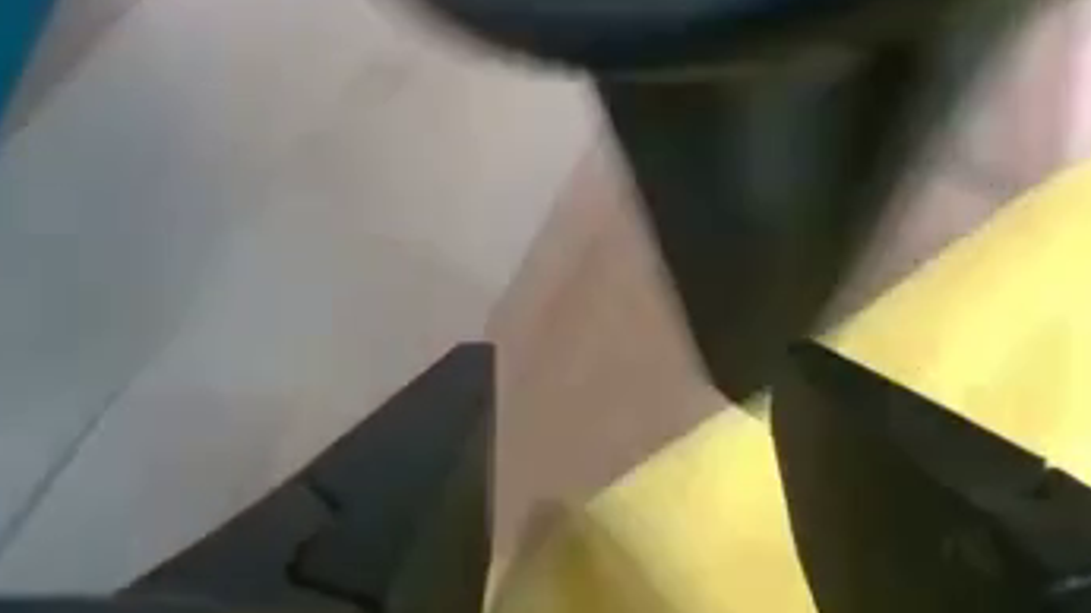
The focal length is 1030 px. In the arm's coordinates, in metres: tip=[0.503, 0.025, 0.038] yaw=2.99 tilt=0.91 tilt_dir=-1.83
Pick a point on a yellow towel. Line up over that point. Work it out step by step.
Yellow towel: at (615, 579)
Where the gripper would land: (565, 499)
Offset right in the picture: about 0.006 m
Offset up in the picture: about -0.012 m
Picture right, in the arm's axes = (cos(yaw), sin(yaw)) = (cos(2.99), sin(2.99)) = (-0.989, 0.151)
Picture up, in the arm's axes = (-sin(yaw), cos(yaw)) = (-0.151, -0.989)
Move = offset right * picture right + offset up * picture up = 0.006 * (-0.989, 0.151) + (-0.012) * (-0.151, -0.989) = (-0.004, 0.013) m
New position = tip + move = (0.503, 0.025) + (-0.004, 0.013) = (0.499, 0.038) m
Length of the move = sqrt((-0.004)^2 + 0.013^2) = 0.014 m
Lined up before moving (within 0.02 m)? 0.014 < 0.02, so yes
